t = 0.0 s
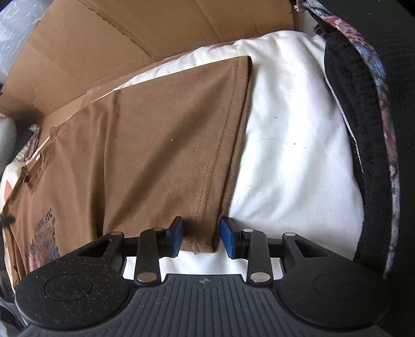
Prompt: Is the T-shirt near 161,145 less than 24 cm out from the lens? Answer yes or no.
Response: Yes

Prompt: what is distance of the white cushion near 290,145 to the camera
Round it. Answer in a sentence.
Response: Its depth is about 15 cm.

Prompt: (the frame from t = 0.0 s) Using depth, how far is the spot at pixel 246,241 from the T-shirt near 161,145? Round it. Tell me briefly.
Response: approx 13 cm

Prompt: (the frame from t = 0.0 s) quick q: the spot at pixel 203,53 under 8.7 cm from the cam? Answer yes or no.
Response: No

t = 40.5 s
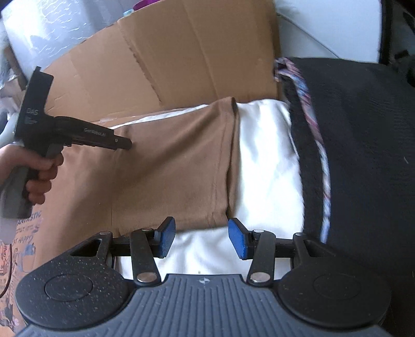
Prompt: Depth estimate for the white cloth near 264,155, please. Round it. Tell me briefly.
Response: Close to 22 cm.

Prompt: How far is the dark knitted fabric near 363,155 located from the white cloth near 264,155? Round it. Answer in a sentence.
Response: The distance is about 14 cm.

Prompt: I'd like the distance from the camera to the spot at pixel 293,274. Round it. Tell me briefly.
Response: 5 cm.

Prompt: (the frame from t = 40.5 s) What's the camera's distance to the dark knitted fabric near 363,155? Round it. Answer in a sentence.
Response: The camera is 9 cm from the dark knitted fabric near 363,155.

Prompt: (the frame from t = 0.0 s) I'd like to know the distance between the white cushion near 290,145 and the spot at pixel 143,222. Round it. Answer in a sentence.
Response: The distance is about 15 cm.

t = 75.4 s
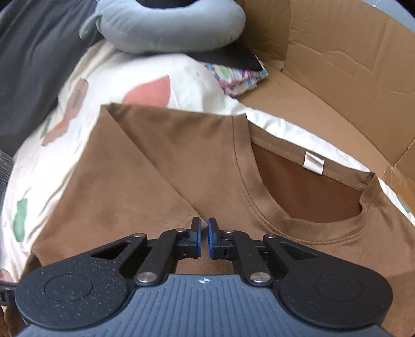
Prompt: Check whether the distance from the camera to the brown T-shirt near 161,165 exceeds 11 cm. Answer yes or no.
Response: Yes

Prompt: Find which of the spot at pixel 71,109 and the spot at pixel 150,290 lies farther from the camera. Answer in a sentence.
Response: That would be the spot at pixel 71,109.

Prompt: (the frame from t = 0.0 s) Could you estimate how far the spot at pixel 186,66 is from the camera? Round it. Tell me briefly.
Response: Around 21 cm.

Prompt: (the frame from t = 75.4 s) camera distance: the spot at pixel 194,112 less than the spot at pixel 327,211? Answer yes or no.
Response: No

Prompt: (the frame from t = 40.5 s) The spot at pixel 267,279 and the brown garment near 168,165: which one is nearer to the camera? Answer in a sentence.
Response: The spot at pixel 267,279 is closer to the camera.

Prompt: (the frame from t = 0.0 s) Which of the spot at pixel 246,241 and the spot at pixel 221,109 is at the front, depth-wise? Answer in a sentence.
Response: The spot at pixel 246,241 is in front.

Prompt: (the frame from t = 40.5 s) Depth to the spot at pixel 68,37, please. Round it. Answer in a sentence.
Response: That's 29 cm.

